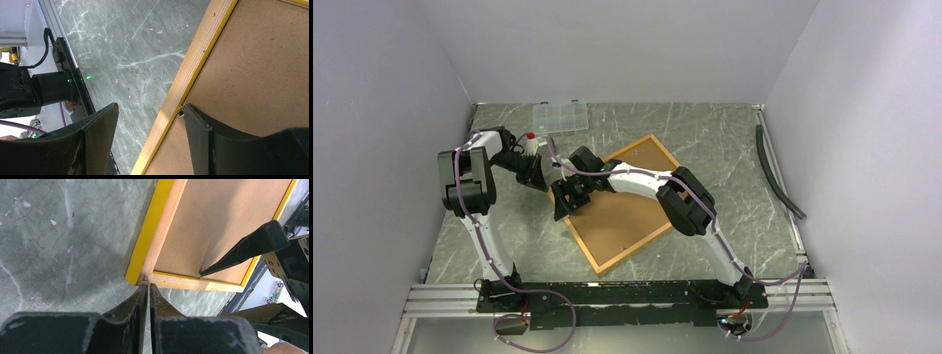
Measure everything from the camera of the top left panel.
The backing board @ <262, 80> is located 9.2 centimeters from the end effector's fingertips.
